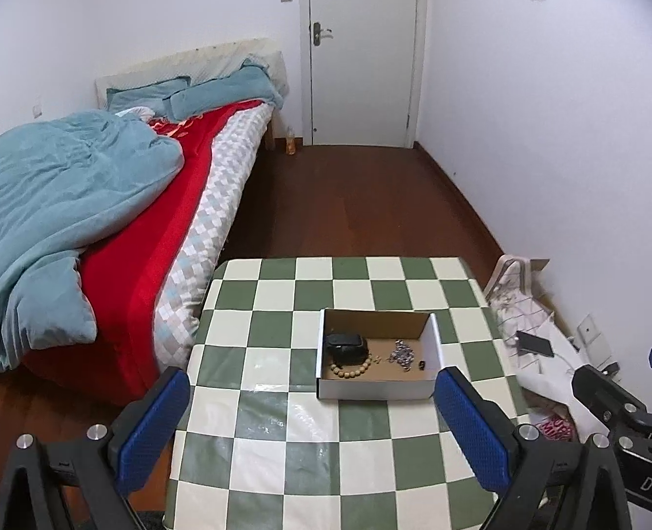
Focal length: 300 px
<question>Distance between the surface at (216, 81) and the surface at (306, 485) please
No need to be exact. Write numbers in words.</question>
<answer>two hundred nineteen centimetres</answer>
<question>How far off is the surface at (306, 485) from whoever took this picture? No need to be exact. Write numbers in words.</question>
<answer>thirty-one centimetres</answer>
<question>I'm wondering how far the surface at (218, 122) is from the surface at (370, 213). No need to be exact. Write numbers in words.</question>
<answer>ninety-two centimetres</answer>
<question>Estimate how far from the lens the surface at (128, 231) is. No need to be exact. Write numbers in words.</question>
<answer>sixty-two centimetres</answer>
